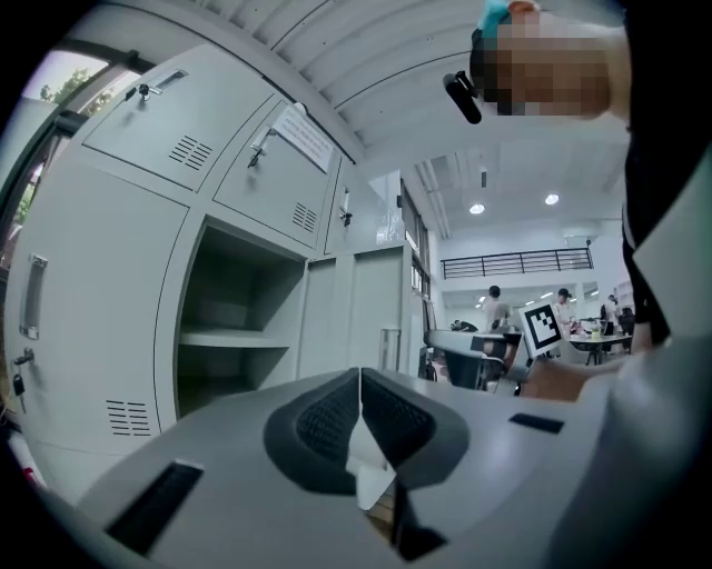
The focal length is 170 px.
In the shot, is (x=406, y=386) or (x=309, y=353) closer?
(x=406, y=386)

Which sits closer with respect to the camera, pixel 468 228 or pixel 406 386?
pixel 406 386

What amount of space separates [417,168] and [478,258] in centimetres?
382.6

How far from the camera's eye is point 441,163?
3.570 m

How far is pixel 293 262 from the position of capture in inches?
18.58

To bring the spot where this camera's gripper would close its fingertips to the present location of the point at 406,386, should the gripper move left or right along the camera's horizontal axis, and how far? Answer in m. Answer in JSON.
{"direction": "right", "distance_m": 0.019}

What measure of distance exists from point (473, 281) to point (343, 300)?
21.195ft

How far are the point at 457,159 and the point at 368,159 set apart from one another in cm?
373.3

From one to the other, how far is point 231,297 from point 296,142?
58.2 centimetres

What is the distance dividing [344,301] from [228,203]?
0.295 m

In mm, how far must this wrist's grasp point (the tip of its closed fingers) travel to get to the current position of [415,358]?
961

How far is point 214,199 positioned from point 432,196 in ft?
18.748

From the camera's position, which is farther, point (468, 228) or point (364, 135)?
point (468, 228)

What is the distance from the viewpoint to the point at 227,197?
24.9cm

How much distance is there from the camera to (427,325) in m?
2.118

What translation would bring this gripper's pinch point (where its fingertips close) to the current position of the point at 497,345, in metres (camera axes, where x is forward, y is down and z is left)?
(0.064, 0.026, -0.176)

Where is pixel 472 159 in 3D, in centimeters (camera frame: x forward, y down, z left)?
(318.4, -320.7, -295.1)

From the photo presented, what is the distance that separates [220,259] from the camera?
52.7 cm

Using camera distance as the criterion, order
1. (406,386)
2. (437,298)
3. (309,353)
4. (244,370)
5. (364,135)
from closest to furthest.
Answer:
(406,386) < (309,353) < (244,370) < (364,135) < (437,298)

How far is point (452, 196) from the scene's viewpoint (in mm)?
4529

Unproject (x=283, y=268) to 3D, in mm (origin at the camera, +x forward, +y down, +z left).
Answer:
(502, -51, 231)

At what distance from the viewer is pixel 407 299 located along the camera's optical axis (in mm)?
271

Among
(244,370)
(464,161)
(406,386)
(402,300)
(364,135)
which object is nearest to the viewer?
(406,386)

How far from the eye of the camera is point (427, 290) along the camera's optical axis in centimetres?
512.6

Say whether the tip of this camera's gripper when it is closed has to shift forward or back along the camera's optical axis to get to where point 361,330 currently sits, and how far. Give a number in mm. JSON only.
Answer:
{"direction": "forward", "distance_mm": 195}

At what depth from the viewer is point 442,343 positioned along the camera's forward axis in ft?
0.691

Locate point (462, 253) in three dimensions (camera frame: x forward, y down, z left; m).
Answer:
(5.582, -1.140, -3.915)
